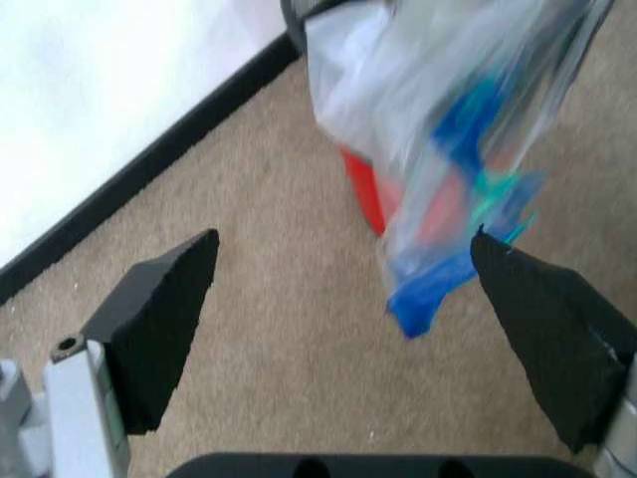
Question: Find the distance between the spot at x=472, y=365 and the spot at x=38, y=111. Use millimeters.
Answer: ~639 mm

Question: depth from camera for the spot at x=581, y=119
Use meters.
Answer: ~0.421 m

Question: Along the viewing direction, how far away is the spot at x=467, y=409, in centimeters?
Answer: ~36.0 cm

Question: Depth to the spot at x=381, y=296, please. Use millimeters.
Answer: ~428 mm

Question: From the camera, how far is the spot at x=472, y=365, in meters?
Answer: ~0.371 m

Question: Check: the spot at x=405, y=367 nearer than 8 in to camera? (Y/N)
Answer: N

